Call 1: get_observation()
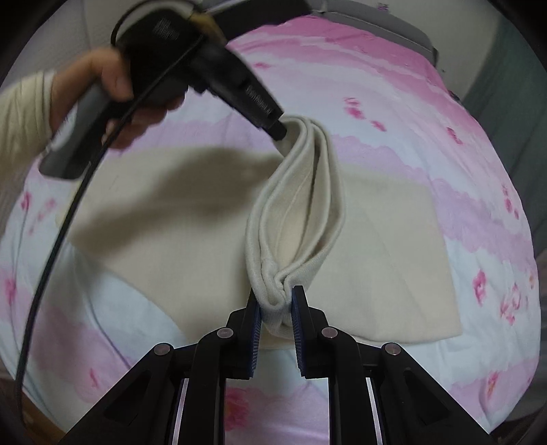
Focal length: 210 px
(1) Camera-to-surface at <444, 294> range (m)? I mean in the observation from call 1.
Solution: 0.232 metres
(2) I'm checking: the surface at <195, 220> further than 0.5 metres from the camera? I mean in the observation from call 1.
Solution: no
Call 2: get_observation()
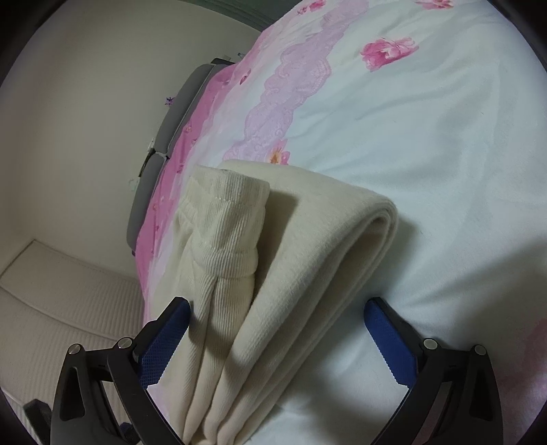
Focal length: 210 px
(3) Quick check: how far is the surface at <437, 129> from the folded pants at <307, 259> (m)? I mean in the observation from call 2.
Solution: 0.098 metres
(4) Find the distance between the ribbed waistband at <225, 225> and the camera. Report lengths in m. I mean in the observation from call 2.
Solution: 0.091 metres
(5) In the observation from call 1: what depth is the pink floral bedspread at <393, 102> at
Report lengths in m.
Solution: 0.405 metres
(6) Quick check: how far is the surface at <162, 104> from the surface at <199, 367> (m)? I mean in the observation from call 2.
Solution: 2.081 metres
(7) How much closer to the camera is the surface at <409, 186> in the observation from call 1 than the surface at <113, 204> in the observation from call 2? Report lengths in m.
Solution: 1.298 metres
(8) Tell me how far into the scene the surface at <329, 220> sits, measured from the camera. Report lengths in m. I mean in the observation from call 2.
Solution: 0.081 metres
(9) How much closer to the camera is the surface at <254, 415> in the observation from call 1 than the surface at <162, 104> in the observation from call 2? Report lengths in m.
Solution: 1.270 metres
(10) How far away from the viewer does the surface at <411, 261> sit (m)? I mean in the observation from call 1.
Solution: 0.245 metres
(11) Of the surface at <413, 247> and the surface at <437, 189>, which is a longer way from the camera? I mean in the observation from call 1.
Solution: the surface at <437, 189>
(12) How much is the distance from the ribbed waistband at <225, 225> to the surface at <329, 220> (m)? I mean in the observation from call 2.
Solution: 0.045 metres
